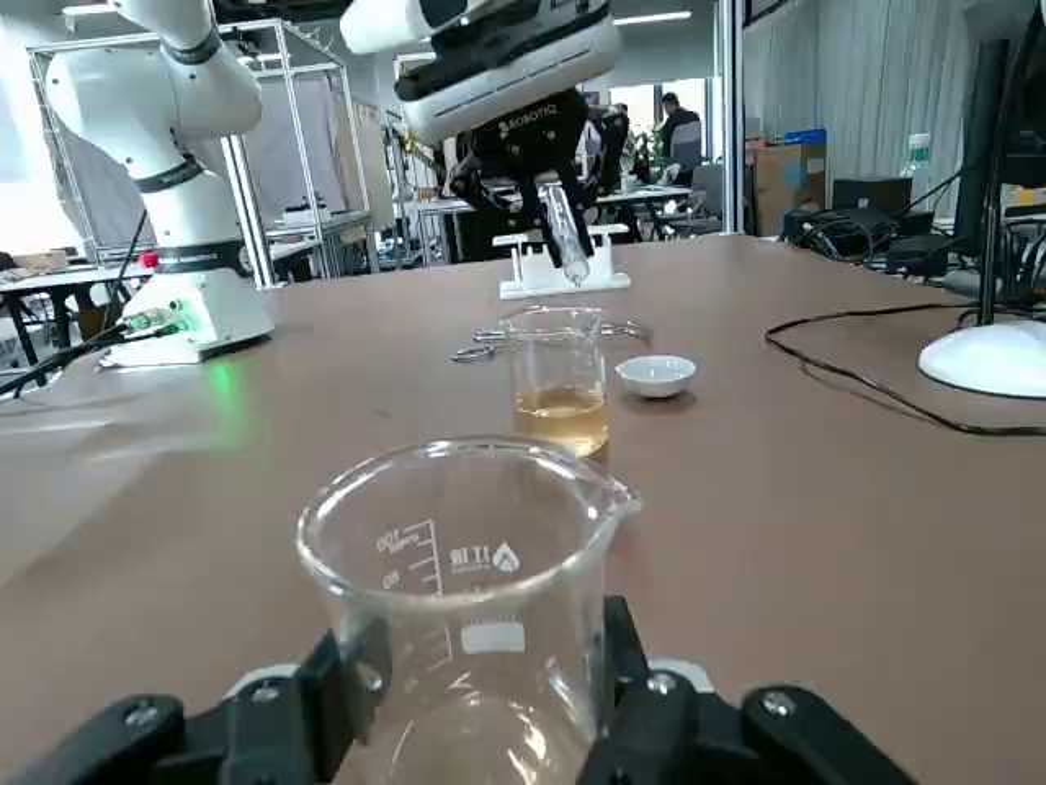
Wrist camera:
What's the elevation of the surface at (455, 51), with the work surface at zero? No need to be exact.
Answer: Relative to the work surface, the height of the surface at (455, 51) is 0.27 m.
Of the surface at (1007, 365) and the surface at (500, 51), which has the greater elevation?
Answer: Of the surface at (1007, 365) and the surface at (500, 51), the surface at (500, 51) is higher.
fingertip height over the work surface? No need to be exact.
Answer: The tool tip's height over the work surface is 0.10 m.
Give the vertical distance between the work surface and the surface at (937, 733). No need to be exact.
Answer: The surface at (937, 733) is 0.00 m above the work surface.
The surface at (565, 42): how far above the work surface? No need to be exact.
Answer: The surface at (565, 42) is 0.26 m above the work surface.
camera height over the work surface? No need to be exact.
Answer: The camera is 0.20 m above the work surface.
